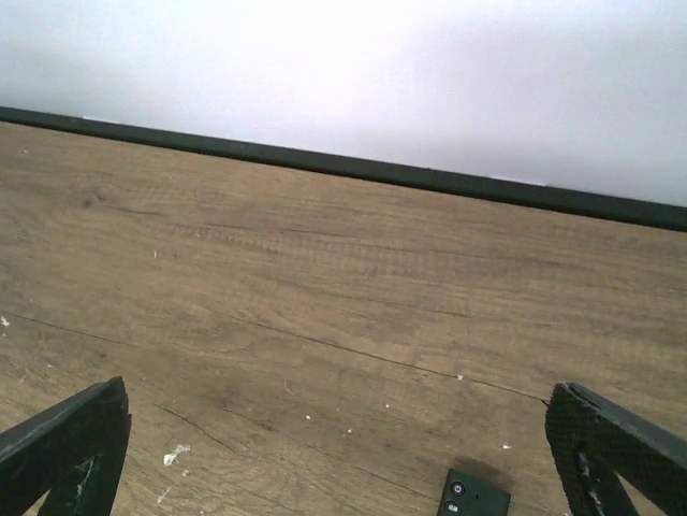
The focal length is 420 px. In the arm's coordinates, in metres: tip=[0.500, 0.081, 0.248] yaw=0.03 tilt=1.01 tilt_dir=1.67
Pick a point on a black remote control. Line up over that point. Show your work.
Black remote control: at (468, 495)
Spot straight below the gripper: (388, 486)
Error right in the image ≈ 0.051 m
Error up in the image ≈ -0.006 m
Image right, in the arm's axes = (cos(yaw), sin(yaw)) = (cos(0.03), sin(0.03)) = (1.000, 0.030)
Image up, in the arm's axes = (-sin(yaw), cos(yaw)) = (-0.030, 1.000)
Move = error right × image right + error up × image up = 0.051 × (1.000, 0.030) + (-0.006) × (-0.030, 1.000) = (0.051, -0.004) m
Target = tip + move = (0.500, 0.081) + (0.051, -0.004) = (0.551, 0.077) m
Length of the move = √(0.051² + (-0.004)²) = 0.051 m
Lined up already (within 0.02 m)? 0.051 ≥ 0.02, so no
